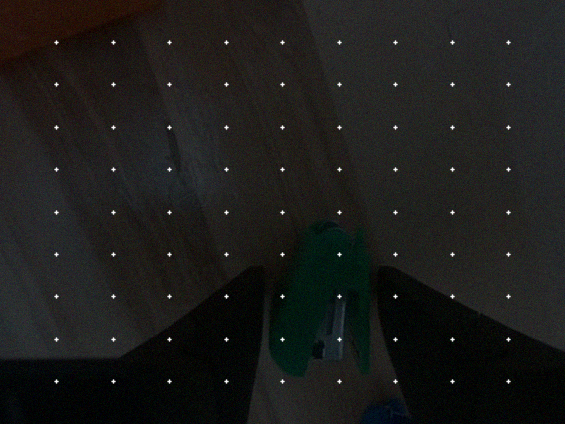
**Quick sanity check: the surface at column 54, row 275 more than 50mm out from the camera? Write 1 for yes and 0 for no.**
1

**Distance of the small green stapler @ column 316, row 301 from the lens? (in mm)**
98

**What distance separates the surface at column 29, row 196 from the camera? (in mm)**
107

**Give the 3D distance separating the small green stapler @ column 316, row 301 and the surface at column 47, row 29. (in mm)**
95

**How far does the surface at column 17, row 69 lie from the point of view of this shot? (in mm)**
102

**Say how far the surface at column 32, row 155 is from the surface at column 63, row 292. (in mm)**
40

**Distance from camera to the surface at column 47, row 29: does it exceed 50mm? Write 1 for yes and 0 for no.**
1

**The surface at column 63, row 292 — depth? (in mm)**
111

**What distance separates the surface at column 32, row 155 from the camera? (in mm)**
105

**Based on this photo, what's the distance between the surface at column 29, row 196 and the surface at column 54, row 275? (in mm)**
24

